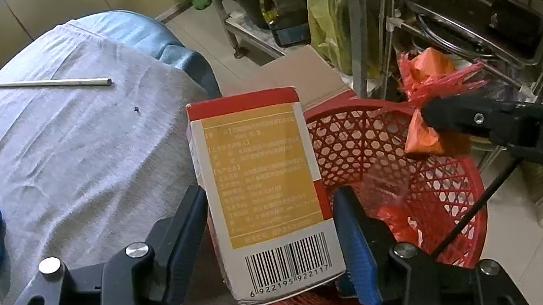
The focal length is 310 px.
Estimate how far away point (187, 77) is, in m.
0.309
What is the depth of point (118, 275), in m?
0.063
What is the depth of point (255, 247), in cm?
10.1
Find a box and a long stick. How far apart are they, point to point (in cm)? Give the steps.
Box: pixel (271, 220), depth: about 10.6 cm
Long stick: pixel (99, 80), depth: about 36.6 cm
Gap in the image plane: about 24.3 cm
Depth gap = 36.6 - 10.6 = 26.0 cm
Straight-line distance = sqrt(gap in the image plane^2 + depth gap^2) = sqrt(24.3^2 + 26.0^2) = 35.6 cm
